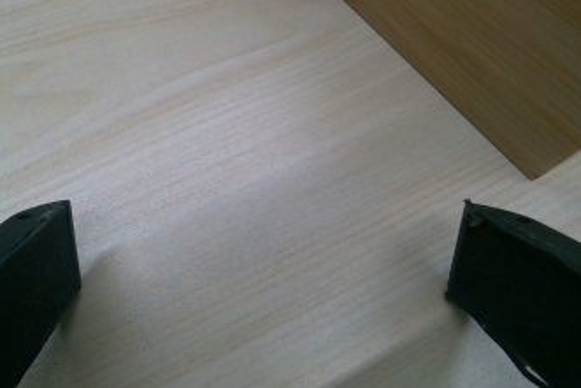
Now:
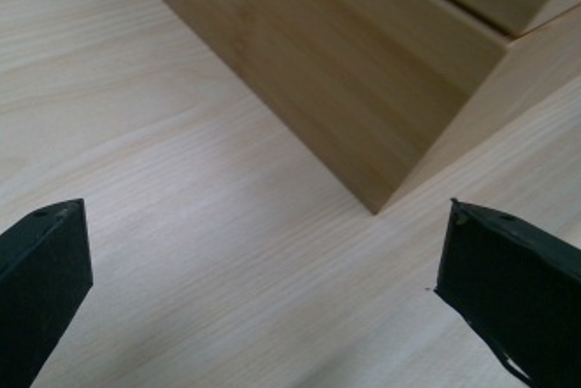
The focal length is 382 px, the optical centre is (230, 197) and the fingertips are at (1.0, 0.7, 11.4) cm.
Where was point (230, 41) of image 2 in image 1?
out of view
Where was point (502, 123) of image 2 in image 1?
out of view
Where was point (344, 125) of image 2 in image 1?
[509, 56]
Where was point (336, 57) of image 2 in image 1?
out of view
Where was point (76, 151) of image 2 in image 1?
[151, 85]
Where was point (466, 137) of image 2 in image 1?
out of view
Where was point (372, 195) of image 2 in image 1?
[533, 155]
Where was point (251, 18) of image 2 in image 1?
out of view
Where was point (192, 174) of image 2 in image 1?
[292, 117]
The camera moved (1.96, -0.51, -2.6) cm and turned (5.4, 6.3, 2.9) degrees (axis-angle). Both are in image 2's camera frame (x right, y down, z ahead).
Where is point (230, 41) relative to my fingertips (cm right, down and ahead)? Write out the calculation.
Same point in image 1: out of view, so can't triangulate
Depth ≈ 17.1 cm
Right of the camera = (x − centre x) × depth / focal length = (230 − 230) × 17.1 / 382 = 0.0 cm
Down from the camera = (y − centre y) × depth / focal length = (41 − 197) × 17.1 / 382 = -7.0 cm
From the fingertips = (right, down, depth) − fingertips = (0.0, -7.0, 17.1) − (1.0, 0.7, 11.4) = (-1.0, -7.7, 5.7) cm
Between the fingers? no
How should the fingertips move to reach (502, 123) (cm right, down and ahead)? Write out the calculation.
Same point in image 1: out of view, so can't triangulate
Depth ≈ 16.1 cm
Right of the camera = (x − centre x) × depth / focal length = (502 − 230) × 16.1 / 382 = 11.5 cm
Down from the camera = (y − centre y) × depth / focal length = (123 − 197) × 16.1 / 382 = -3.1 cm
From the fingertips = (right, down, depth) − fingertips = (11.5, -3.1, 16.1) − (1.0, 0.7, 11.4) = (10.5, -3.8, 4.7) cm
Between the fingers? no
